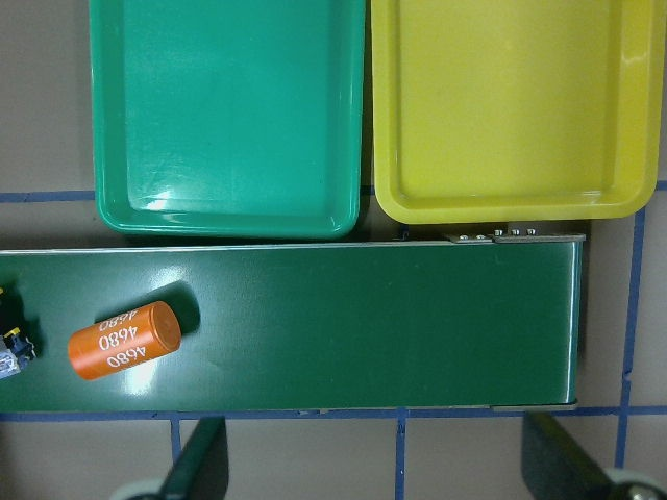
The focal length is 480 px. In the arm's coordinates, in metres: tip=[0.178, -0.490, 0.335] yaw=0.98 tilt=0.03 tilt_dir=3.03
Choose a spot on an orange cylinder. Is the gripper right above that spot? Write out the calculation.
Orange cylinder: at (142, 333)
Spot straight below the gripper: (354, 290)
Offset right in the picture ~ -0.179 m
Offset up in the picture ~ -0.028 m
Picture right, in the arm's axes = (cos(yaw), sin(yaw)) = (cos(0.98), sin(0.98)) = (0.557, 0.830)
Picture up, in the arm's axes = (-sin(yaw), cos(yaw)) = (-0.830, 0.557)
Move = offset right * picture right + offset up * picture up = -0.179 * (0.557, 0.830) + (-0.028) * (-0.830, 0.557) = (-0.076, -0.164) m
New position = tip + move = (0.178, -0.490) + (-0.076, -0.164) = (0.102, -0.654) m
Length of the move = sqrt((-0.076)**2 + (-0.164)**2) = 0.181 m
Lined up (within 0.02 m)? 0.181 >= 0.02, so no
